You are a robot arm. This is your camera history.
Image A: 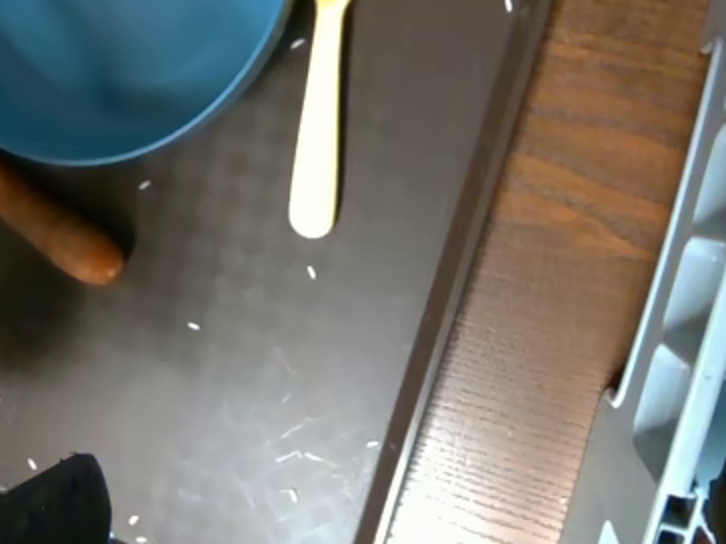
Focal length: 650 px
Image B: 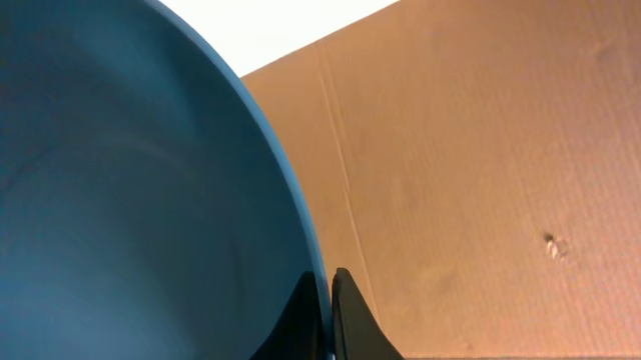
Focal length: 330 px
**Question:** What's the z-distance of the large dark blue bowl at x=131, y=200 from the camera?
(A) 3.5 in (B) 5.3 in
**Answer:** B

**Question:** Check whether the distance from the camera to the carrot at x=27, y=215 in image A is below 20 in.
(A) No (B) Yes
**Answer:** B

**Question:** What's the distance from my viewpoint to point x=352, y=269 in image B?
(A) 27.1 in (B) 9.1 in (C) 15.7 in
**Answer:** C

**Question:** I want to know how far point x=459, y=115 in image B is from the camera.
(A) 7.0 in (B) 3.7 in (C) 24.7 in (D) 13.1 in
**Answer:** D

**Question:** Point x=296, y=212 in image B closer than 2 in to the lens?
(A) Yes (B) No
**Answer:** B

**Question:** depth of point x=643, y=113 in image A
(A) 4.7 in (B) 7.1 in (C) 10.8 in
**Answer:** C

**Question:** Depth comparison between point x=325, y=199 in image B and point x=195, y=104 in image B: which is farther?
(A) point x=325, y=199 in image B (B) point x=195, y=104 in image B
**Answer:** A

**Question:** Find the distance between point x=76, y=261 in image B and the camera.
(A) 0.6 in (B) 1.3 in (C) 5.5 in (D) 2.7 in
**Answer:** C

